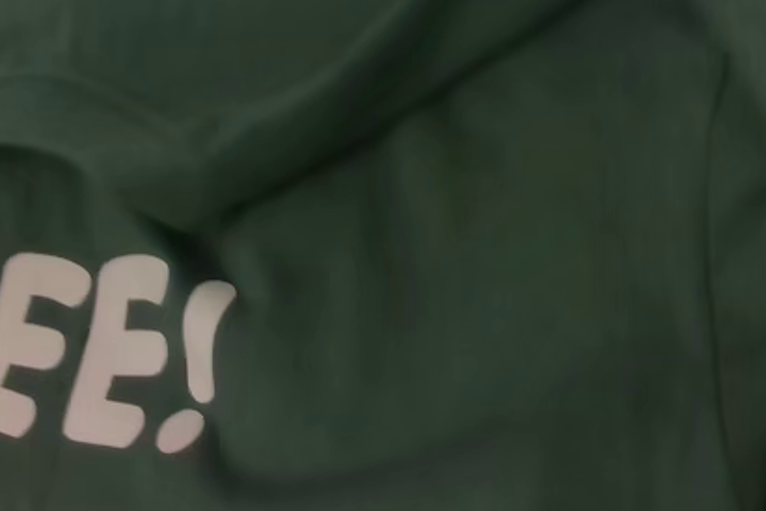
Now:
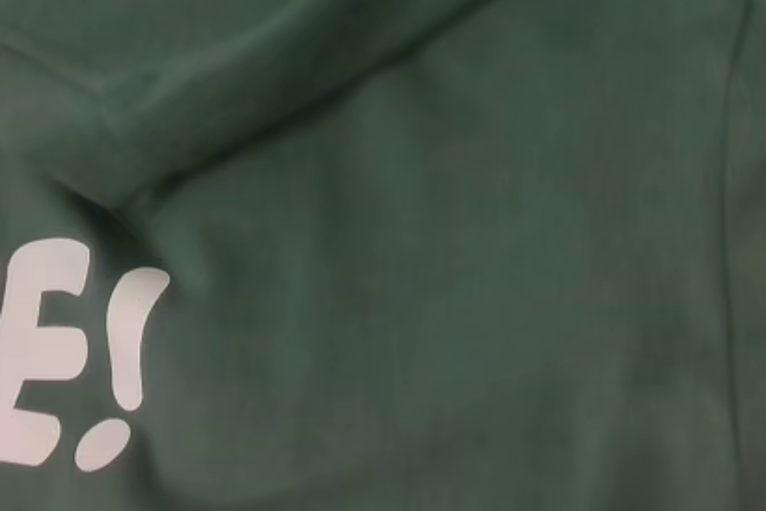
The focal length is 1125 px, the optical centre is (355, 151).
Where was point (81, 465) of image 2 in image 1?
[162, 448]
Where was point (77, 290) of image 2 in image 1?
[157, 299]
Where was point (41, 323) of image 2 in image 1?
[128, 327]
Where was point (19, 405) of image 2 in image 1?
[109, 397]
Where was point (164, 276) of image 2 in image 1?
[231, 289]
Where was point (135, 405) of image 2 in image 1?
[207, 398]
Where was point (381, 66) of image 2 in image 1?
[414, 109]
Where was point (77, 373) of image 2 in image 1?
[158, 371]
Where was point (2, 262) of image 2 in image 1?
[94, 274]
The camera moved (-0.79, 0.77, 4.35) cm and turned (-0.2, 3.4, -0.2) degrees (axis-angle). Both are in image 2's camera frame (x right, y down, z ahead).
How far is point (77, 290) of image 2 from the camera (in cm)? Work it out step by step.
Match in image 1: (157, 299)
Lens distortion: small
With the camera's turn undone = (157, 299) rotated by (0.2, -3.4, 0.2) degrees = (87, 296)
Disparity in x = 87 - 77 = 10 px
Pixels from centre = 87 - 355 = -268 px
Depth = (focal length × move right - pixels from centre × move ahead) / disparity = (1125 × (-0.79) - (-268) × 4.35) / 10 = (-888.75 - (-1165.8)) / 10 = 277.05 / 10 = 27.7 cm
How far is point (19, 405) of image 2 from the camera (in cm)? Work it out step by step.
Match in image 1: (109, 397)
Lens distortion: small
With the camera's turn undone = (109, 397) rotated by (0.2, -3.4, 0.2) degrees = (37, 396)
Disparity in x = 37 - 19 = 18 px
Pixels from centre = 37 - 355 = -318 px
Depth = (focal length × move right - pixels from centre × move ahead) / disparity = (1125 × (-0.79) - (-318) × 4.35) / 18 = (-888.75 - (-1383.3)) / 18 = 494.55 / 18 = 27.5 cm
